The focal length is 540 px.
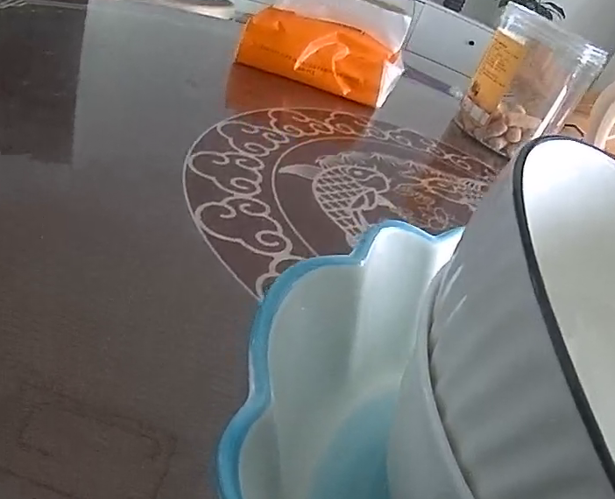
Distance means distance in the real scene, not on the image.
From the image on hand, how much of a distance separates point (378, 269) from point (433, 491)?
0.222ft

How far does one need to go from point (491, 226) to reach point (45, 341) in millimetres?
175

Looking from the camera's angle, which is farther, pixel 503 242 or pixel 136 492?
pixel 136 492

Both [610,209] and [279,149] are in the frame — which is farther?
[279,149]

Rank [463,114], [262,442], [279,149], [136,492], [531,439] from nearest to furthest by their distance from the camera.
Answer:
[531,439] → [262,442] → [136,492] → [279,149] → [463,114]

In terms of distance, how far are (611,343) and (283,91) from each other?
0.400 meters

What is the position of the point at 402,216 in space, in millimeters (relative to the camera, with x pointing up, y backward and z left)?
(23, -353, -62)

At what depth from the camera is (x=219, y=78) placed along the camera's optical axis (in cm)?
46.2

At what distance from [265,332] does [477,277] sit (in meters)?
0.044

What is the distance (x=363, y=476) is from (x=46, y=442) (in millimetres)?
109

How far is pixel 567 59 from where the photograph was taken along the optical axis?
1.569 ft

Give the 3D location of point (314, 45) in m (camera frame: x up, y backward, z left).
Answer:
(0.195, -0.485, -0.007)

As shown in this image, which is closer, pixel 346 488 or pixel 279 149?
pixel 346 488

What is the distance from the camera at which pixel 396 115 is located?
515 mm

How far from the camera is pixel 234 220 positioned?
0.292m

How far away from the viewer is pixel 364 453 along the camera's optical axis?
133mm

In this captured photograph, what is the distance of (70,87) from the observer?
15.04 inches

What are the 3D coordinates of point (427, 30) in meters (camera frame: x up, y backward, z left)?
(1.188, -2.638, -0.614)

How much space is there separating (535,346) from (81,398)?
163mm

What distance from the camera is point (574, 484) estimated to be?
0.191 feet

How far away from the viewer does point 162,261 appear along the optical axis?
0.820ft

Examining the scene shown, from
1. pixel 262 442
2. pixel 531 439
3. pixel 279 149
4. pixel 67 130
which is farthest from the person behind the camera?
pixel 279 149

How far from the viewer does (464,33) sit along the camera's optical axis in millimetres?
2620
